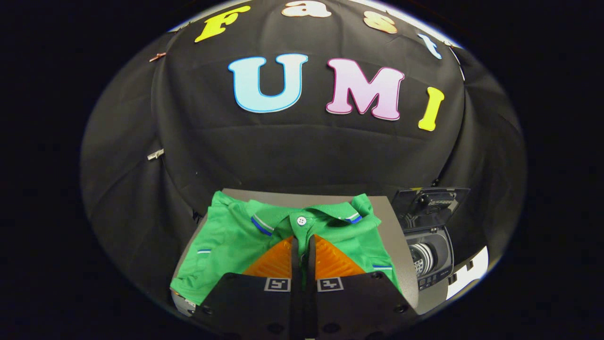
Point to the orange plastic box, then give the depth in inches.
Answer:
I don't see an orange plastic box.
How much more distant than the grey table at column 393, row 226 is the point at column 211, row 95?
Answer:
Around 11.3 inches.
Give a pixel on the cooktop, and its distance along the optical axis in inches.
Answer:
I can't see the cooktop here.
